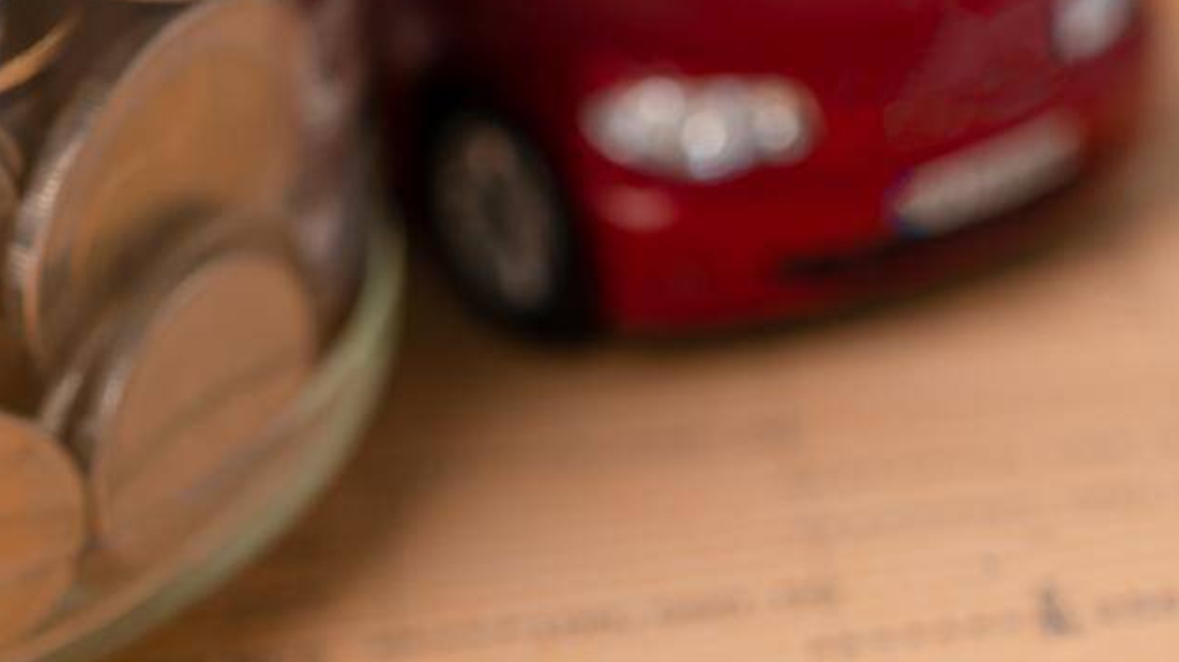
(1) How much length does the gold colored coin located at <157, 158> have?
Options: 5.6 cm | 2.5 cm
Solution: 2.5 cm
